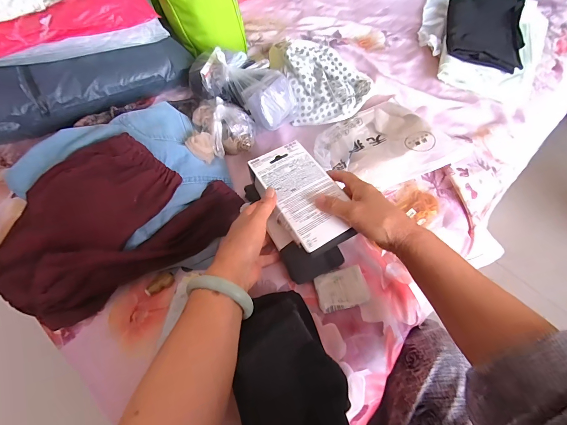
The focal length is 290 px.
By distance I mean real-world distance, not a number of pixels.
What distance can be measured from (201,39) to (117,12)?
5.82 inches

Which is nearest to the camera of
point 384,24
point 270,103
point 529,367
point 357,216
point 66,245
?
point 529,367

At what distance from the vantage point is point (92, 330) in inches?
16.30

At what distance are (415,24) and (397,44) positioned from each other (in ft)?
0.266

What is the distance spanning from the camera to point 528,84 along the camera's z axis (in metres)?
0.611

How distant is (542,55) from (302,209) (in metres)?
0.679

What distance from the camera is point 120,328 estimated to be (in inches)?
16.25

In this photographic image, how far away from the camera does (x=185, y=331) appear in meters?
0.263

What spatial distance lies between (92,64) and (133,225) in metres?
0.345

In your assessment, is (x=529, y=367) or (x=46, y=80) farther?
(x=46, y=80)

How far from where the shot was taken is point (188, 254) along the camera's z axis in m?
0.442

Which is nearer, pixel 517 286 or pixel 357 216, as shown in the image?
pixel 357 216

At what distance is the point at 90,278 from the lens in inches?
15.64

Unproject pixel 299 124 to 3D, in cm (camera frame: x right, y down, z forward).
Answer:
(3.3, -17.6, 58.8)

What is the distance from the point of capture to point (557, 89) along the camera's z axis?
2.102 ft

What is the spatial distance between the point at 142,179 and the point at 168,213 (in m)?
0.063

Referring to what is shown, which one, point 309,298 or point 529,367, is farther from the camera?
point 309,298

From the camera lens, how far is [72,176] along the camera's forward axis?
1.353 ft

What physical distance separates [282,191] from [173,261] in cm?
19.4

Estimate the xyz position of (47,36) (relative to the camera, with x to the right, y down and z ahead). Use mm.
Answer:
(-397, -296, 494)

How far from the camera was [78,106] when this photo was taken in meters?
0.538

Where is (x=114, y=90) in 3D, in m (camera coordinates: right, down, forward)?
(-0.320, -0.231, 0.555)

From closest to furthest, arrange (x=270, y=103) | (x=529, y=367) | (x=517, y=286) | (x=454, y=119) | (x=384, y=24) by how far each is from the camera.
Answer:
(x=529, y=367) < (x=270, y=103) < (x=454, y=119) < (x=384, y=24) < (x=517, y=286)
